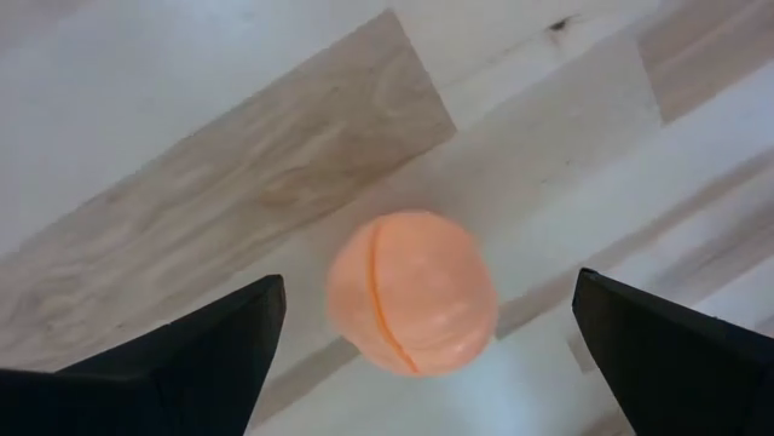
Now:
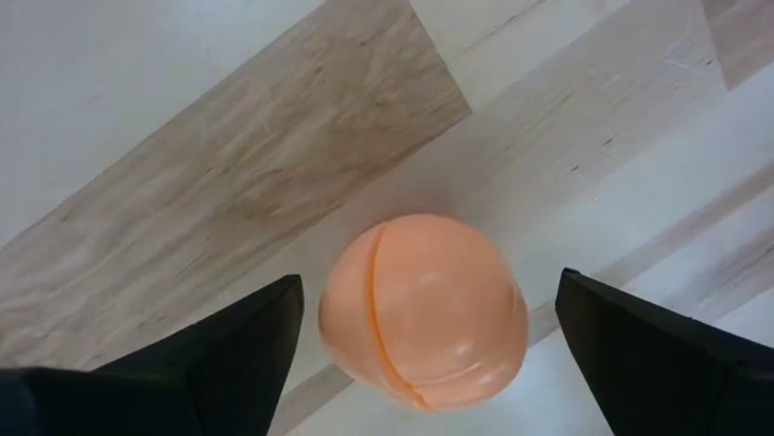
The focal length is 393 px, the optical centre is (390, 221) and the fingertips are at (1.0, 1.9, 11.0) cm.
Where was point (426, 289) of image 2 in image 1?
[416, 271]
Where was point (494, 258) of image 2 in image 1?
[471, 250]
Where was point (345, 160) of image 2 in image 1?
[352, 164]
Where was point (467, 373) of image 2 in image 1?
[445, 340]
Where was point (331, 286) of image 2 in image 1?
[340, 265]
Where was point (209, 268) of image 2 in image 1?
[231, 249]
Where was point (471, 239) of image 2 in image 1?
[453, 234]
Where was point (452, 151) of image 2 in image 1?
[441, 163]
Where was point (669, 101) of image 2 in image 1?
[618, 132]
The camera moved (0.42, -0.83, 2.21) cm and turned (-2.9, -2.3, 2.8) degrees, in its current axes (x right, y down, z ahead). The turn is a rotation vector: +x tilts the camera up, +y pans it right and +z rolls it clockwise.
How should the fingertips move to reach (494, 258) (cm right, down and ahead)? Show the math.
In image 1: (471, 250)
Lens distortion: small
Corrected for the turn = (471, 250) rotated by (2.9, 2.3, -2.8) degrees = (488, 226)
Disparity in y = 226 - 258 = -32 px
Pixels from centre = 226 - 221 = 5 px
Depth = (focal length × move down - pixels from centre × move ahead) / disparity = (393 × (-0.83) - 5 × 2.21) / (-32) = (-326.19 - 11.05) / (-32) = -337.24 / (-32) = 10.5 cm
Right of the camera = (x - centre x) × depth / focal length = (494 - 390) × 10.5 / 393 = 2.8 cm
Down from the camera = (y - centre y) × depth / focal length = (258 - 221) × 10.5 / 393 = 1.0 cm
Offset = (right, down, depth) - fingertips = (2.8, 1.0, 10.5) - (1.0, 1.9, 11.0) = (1.8, -0.9, -0.5) cm
If I closed now, would that point be between the fingertips? maybe
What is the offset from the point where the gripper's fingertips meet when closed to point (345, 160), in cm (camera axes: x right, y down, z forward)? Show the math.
In image 1: (352, 164)
Lens distortion: small
Corrected for the turn = (352, 164) rotated by (2.9, 2.3, -2.8) degrees = (364, 145)
Disparity in x = 364 - 345 = 19 px
Pixels from centre = 364 - 390 = -26 px
Depth = (focal length × move right - pixels from centre × move ahead) / disparity = (393 × 0.42 - (-26) × 2.21) / 19 = (165.06 - (-57.46)) / 19 = 222.52 / 19 = 11.7 cm
Right of the camera = (x - centre x) × depth / focal length = (345 - 390) × 11.7 / 393 = -1.3 cm
Down from the camera = (y - centre y) × depth / focal length = (160 - 221) × 11.7 / 393 = -1.8 cm
Offset = (right, down, depth) - fingertips = (-1.3, -1.8, 11.7) - (1.0, 1.9, 11.0) = (-2.3, -3.7, 0.7) cm
If I closed now, would that point be between the fingertips? no
